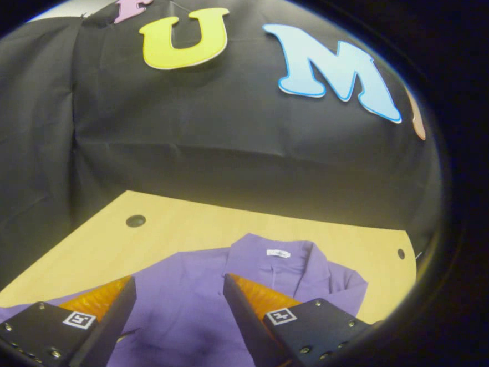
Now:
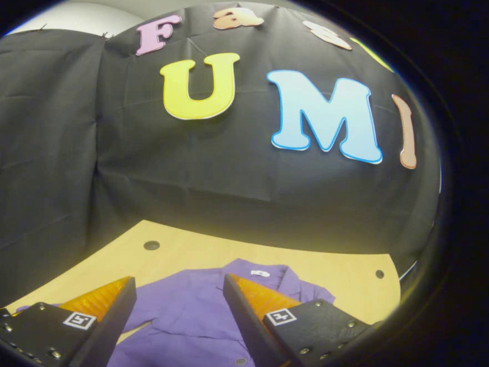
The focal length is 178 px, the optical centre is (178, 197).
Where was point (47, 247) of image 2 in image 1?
[29, 234]
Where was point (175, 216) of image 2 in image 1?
[165, 184]
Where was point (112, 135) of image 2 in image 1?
[89, 100]
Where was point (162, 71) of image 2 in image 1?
[141, 30]
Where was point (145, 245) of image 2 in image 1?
[129, 221]
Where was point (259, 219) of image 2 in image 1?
[270, 182]
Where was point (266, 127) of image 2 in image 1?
[270, 73]
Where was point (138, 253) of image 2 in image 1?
[122, 231]
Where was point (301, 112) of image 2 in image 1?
[309, 60]
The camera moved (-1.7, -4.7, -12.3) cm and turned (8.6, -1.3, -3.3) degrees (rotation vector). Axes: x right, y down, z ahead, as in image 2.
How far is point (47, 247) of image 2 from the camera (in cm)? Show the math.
In image 1: (29, 234)
Lens distortion: too large to triangulate
Estimated depth ≈ 70.3 cm
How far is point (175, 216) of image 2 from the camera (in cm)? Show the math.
In image 1: (165, 184)
Lens distortion: small
With the camera's turn undone = (165, 184) rotated by (-8.6, 1.3, 3.3) degrees = (169, 210)
Disparity in x = 169 - 175 = -6 px, too small to triangulate
Estimated depth ≈ 68.0 cm
